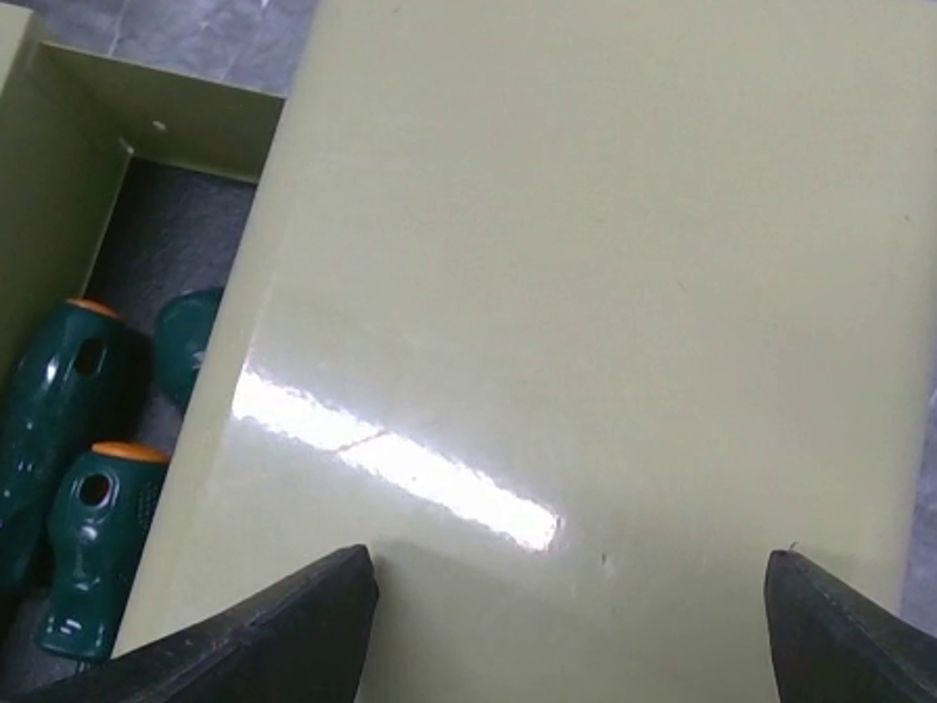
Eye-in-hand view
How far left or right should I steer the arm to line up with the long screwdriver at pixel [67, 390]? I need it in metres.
0.148 left
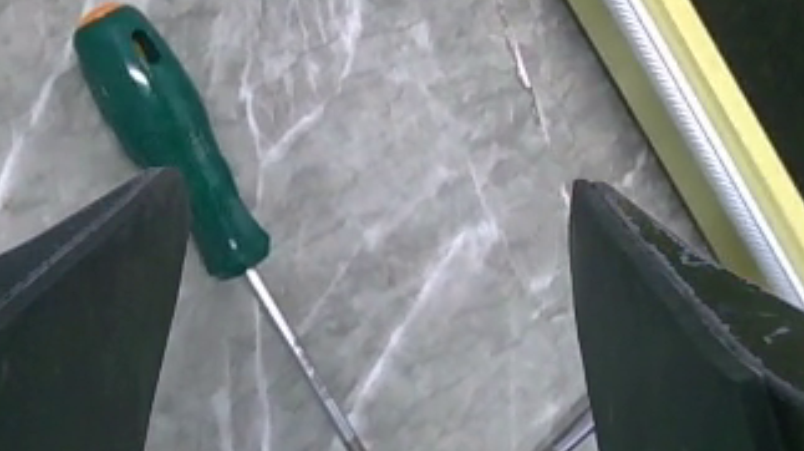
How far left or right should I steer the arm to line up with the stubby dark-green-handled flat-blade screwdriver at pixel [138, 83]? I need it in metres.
0.074 left
